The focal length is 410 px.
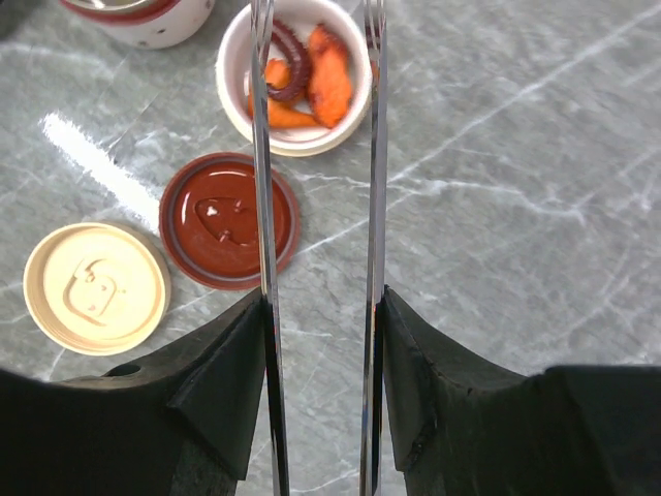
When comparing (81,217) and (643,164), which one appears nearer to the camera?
(81,217)

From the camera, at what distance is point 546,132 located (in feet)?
1.20

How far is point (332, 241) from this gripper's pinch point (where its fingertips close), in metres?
0.22

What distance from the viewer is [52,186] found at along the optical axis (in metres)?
0.34

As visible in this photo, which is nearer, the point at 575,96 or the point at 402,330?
the point at 402,330

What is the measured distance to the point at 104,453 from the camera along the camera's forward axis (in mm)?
52

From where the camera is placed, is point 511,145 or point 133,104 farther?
point 511,145

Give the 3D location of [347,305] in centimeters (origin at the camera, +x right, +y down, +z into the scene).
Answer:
(0.9, 5.6, 38.2)

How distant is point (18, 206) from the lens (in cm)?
34.6

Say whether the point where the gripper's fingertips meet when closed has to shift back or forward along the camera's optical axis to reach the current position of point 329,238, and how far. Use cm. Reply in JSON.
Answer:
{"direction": "forward", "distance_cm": 22.0}

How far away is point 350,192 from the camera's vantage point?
1.194ft

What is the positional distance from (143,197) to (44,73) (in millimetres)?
124

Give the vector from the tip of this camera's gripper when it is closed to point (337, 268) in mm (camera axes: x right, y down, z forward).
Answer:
(4, 2, 226)

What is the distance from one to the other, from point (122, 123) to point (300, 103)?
0.15m

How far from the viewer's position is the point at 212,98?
1.123 ft

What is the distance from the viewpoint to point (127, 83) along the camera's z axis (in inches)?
13.22

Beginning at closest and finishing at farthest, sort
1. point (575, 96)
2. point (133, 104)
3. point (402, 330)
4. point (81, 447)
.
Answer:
point (81, 447), point (402, 330), point (133, 104), point (575, 96)

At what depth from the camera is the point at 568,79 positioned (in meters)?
0.36

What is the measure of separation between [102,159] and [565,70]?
1.355 ft

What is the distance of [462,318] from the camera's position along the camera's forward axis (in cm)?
39.2

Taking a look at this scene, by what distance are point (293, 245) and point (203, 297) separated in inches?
3.82

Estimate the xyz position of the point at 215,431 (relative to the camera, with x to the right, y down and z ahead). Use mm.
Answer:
(-25, 38, 84)

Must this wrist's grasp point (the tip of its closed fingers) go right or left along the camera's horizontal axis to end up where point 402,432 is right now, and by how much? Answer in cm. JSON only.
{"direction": "right", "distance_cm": 2.0}

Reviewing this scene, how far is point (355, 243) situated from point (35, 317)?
0.932 ft

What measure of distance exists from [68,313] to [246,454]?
0.32m

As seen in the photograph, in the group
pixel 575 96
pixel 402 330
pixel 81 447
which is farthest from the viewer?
pixel 575 96

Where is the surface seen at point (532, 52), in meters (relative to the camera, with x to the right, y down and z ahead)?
(0.171, -0.171, 0.354)
